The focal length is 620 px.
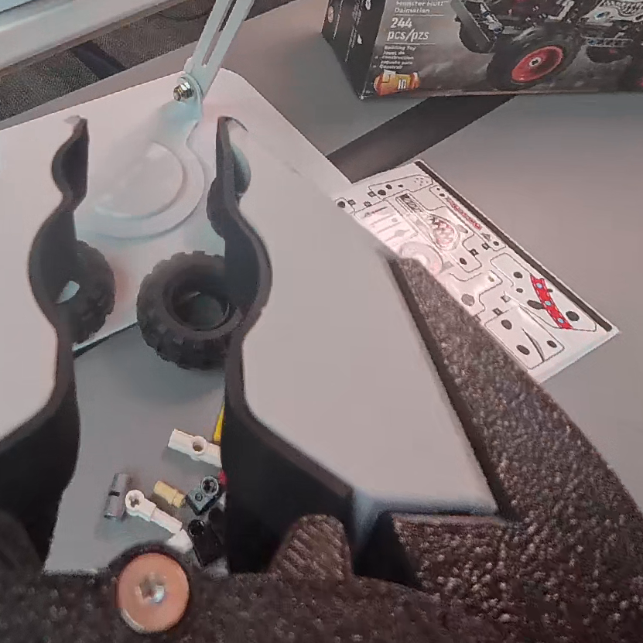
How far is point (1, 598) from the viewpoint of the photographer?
52mm

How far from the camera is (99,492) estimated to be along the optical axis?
0.255 m

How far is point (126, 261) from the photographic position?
0.310 meters

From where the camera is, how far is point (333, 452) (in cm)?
7.4

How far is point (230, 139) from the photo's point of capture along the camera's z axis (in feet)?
0.398

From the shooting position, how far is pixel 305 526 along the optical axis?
0.067 m

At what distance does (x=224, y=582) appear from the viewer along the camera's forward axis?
0.058 m

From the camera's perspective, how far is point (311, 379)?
0.264 ft

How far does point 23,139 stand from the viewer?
0.341 metres
